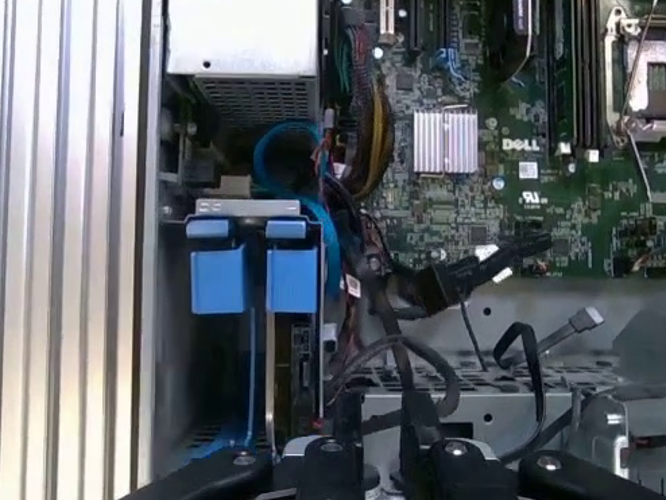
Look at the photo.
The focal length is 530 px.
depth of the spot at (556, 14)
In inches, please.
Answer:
roughly 14.0in
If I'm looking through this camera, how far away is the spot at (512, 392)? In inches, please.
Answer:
roughly 11.2in
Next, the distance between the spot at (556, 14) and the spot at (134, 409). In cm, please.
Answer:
roughly 35.0cm
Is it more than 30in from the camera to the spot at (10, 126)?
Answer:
no
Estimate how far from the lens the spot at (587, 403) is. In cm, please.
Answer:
roughly 24.9cm
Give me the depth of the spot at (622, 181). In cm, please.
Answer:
roughly 36.8cm
